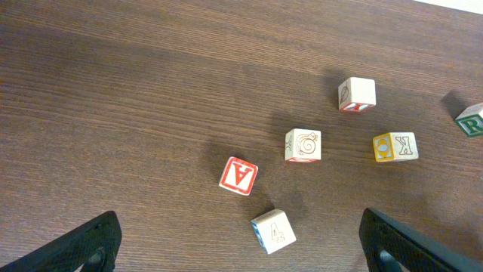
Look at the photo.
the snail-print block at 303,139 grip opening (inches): 1.5
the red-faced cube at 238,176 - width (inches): 1.2
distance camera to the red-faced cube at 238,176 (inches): 9.5
